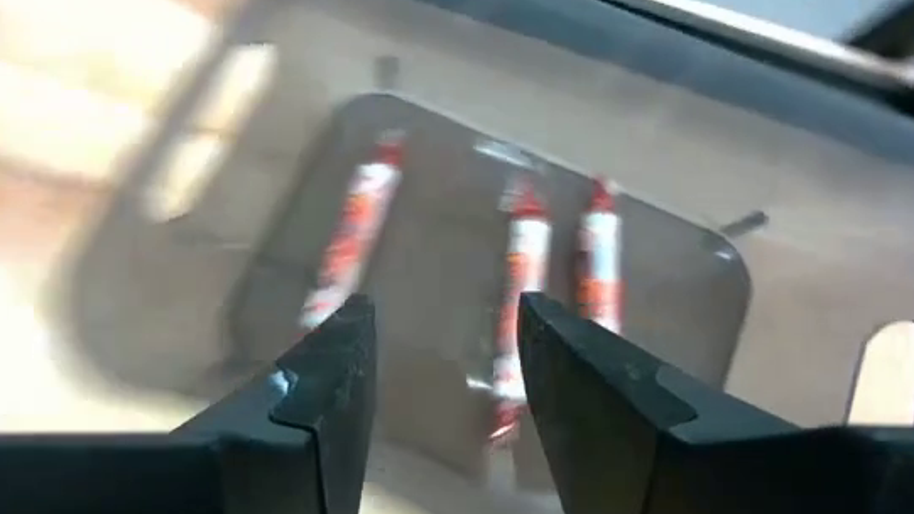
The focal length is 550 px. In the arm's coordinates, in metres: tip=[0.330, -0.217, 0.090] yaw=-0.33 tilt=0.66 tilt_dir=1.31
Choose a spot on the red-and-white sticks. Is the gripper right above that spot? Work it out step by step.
Red-and-white sticks: pixel (519, 266)
Where the gripper would land: (454, 357)
Error right in the picture ≈ 0.024 m
Error up in the picture ≈ 0.032 m
Picture right, in the arm's axes = (cos(yaw), sin(yaw)) = (cos(-0.33), sin(-0.33)) = (0.946, -0.324)
Picture up, in the arm's axes = (-sin(yaw), cos(yaw)) = (0.324, 0.946)
Move = error right × picture right + error up × picture up = 0.024 × (0.946, -0.324) + 0.032 × (0.324, 0.946) = (0.033, 0.022) m
New position = tip + move = (0.330, -0.217) + (0.033, 0.022) = (0.363, -0.195) m
Distance to move = √(0.033² + 0.022²) = 0.040 m
Lined up (within 0.02 m)? 0.040 ≥ 0.02, so no
